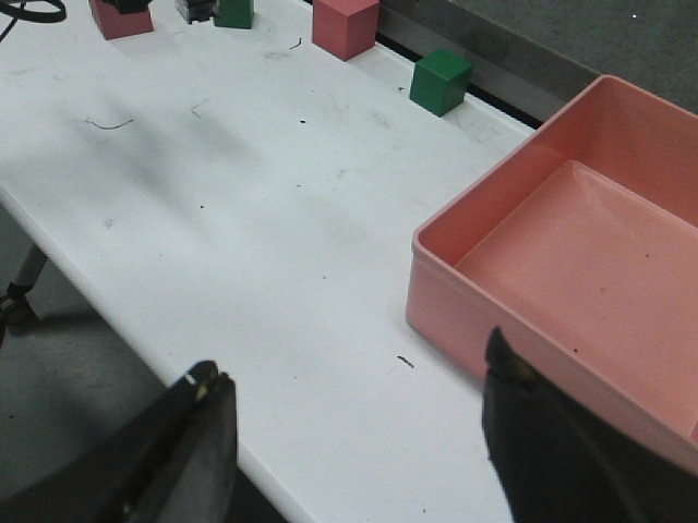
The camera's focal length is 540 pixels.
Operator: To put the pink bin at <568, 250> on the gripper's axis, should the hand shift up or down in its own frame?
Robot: down
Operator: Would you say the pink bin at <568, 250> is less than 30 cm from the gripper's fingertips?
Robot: no
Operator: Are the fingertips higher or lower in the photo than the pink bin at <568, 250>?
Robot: lower
